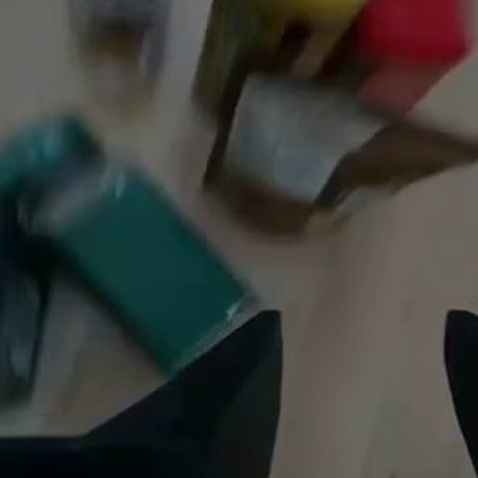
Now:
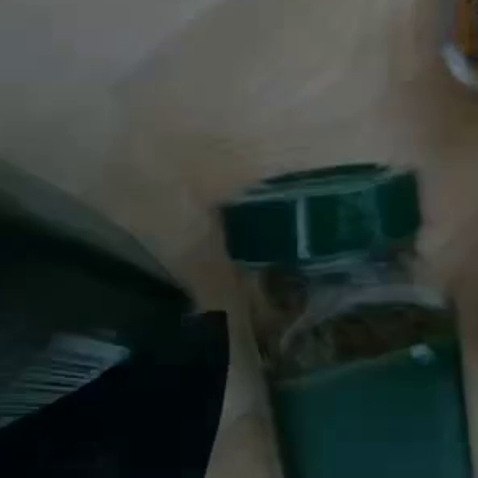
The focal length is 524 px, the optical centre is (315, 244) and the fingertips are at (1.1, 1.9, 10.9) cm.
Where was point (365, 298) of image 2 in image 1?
[81, 179]
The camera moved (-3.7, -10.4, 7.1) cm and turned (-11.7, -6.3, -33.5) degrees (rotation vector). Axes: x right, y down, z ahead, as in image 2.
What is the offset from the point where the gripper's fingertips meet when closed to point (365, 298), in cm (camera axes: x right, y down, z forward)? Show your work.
In image 1: (81, 179)
Lens distortion: small
With the camera's turn undone = (81, 179) rotated by (11.7, 6.3, 33.5) degrees = (237, -32)
Parallax in y = -32 - 298 = -330 px
Pixels from centre = -32 - 244 = -276 px
Depth = (focal length · move down - pixels from centre · move ahead) / parallax = (524 · (-10.4) - (-276) · 7.1) / (-330) = (-5449.6 - (-1959.6)) / (-330) = -3490 / (-330) = 10.6 cm
Right of the camera = (x - centre x) · depth / focal length = (365 - 315) · 10.6 / 524 = 1.0 cm
Down from the camera = (y - centre y) · depth / focal length = (298 - 244) · 10.6 / 524 = 1.1 cm
From the fingertips = (right, down, depth) - fingertips = (1.0, 1.1, 10.6) - (1.1, 1.9, 10.9) = (-0.1, -0.8, -0.3) cm
Is that point where the fingertips would close? yes
